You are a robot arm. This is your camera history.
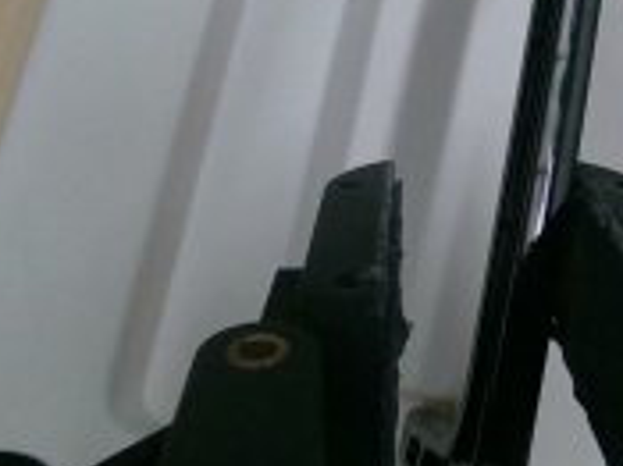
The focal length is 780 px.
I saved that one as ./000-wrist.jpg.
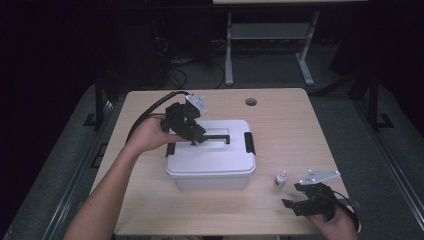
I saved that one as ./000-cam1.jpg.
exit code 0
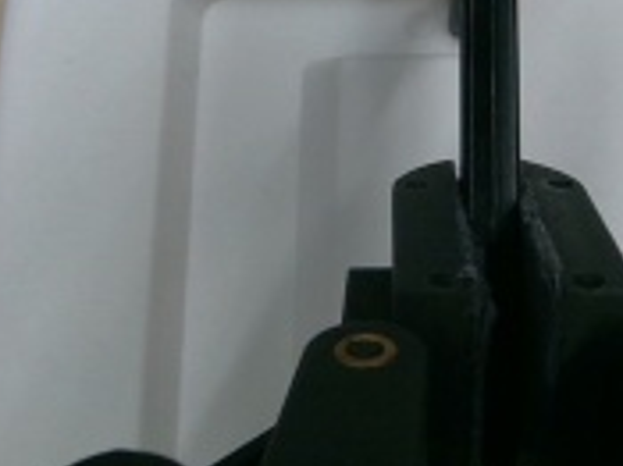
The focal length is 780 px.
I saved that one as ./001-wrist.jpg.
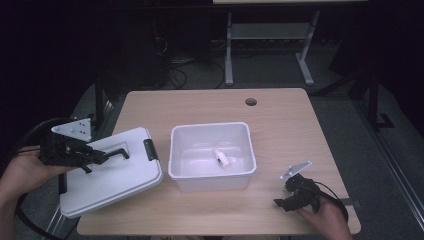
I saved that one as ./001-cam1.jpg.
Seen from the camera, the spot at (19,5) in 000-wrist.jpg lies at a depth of 32 centimetres.
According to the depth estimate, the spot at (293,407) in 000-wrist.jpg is 7 centimetres from the camera.
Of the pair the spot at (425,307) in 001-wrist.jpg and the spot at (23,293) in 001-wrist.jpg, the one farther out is the spot at (23,293) in 001-wrist.jpg.
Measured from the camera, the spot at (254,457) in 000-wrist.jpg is 6 centimetres away.
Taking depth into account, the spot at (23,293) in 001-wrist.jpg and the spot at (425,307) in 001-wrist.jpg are 14 centimetres apart.
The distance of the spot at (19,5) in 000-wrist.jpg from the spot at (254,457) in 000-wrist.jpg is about 30 centimetres.
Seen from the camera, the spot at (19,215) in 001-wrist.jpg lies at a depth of 20 centimetres.
